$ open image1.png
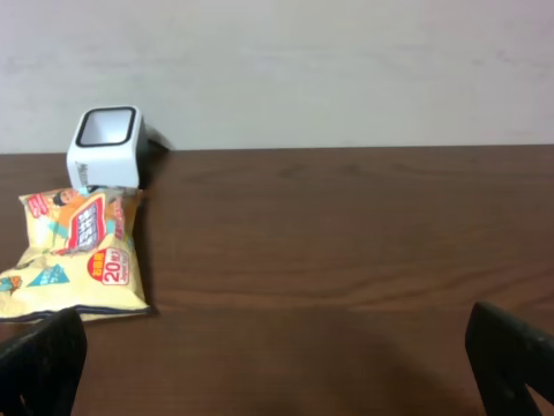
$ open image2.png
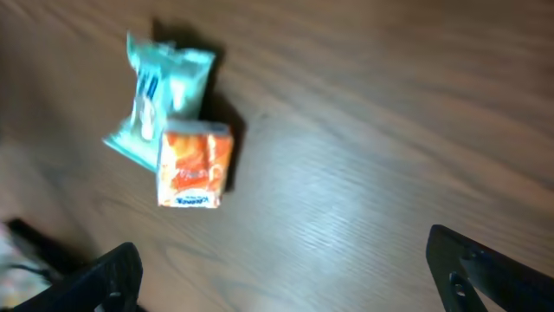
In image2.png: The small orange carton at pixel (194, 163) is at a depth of 216 millimeters.
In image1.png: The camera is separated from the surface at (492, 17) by 523 millimeters.
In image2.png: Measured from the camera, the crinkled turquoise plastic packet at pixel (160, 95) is 209 millimeters away.
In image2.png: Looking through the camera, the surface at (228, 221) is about 278 millimeters away.
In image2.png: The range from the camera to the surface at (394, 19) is 157 millimeters.
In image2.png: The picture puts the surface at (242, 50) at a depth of 204 millimeters.
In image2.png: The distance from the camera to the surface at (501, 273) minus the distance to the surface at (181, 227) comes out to -249 millimeters.
